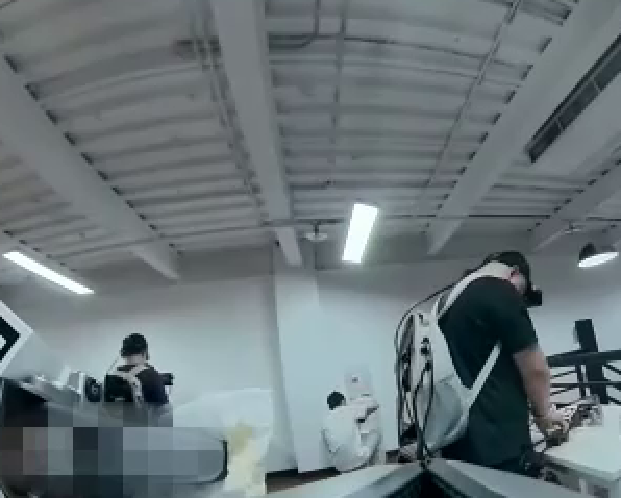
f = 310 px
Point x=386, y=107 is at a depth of 227 centimetres.
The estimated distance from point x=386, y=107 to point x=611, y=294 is 448 centimetres.
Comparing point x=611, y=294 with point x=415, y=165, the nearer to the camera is point x=415, y=165.
